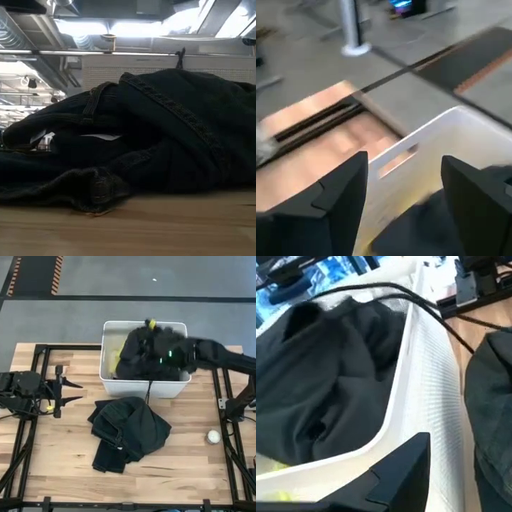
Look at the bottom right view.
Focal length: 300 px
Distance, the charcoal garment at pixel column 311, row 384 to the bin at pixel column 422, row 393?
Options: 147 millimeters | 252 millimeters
147 millimeters

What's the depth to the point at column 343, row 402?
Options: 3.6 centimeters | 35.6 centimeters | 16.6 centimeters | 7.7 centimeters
35.6 centimeters

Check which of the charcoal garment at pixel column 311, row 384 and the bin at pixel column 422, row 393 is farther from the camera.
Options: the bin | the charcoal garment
the charcoal garment

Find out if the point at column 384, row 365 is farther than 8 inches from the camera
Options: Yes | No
Yes

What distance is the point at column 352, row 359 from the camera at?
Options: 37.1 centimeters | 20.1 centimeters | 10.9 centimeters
37.1 centimeters

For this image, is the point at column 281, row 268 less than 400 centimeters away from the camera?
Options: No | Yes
Yes

